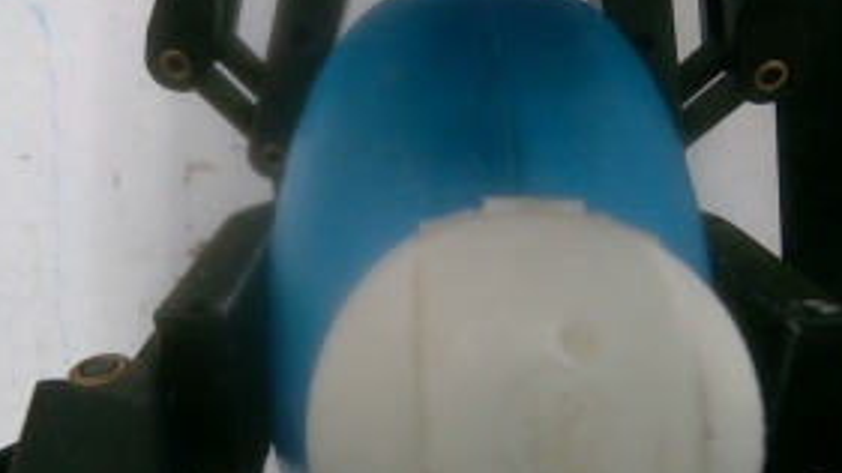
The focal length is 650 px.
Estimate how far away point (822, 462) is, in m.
0.07
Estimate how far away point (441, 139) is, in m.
0.07
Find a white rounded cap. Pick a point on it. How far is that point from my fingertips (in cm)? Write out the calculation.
Where the fingertips would meet: pixel (466, 262), depth ≈ 11.2 cm
White rounded cap: pixel (537, 420), depth ≈ 5.6 cm
Ahead = object depth - fingertip depth = 5.6 - 11.2 = -5.6 cm
Right of the fingertips ≈ 0.1 cm
Down from the fingertips ≈ 1.0 cm
Straight-line distance = sqrt(ahead^2 + right^2 + down^2) = sqrt((-5.6)^2 + 0.1^2 + 1.0^2) = 5.7 cm
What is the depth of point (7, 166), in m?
0.27
